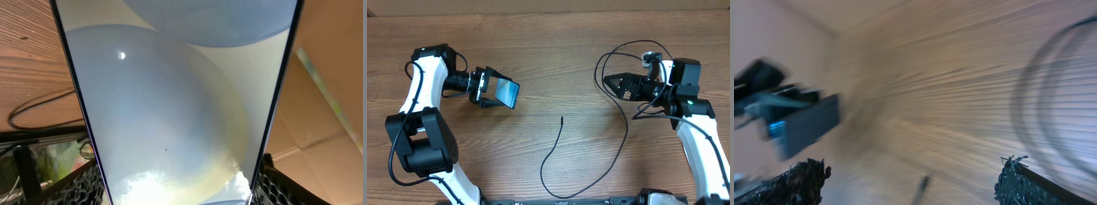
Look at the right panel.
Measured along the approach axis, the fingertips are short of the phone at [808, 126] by 214 mm.
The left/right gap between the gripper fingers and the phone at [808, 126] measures 195 mm left.
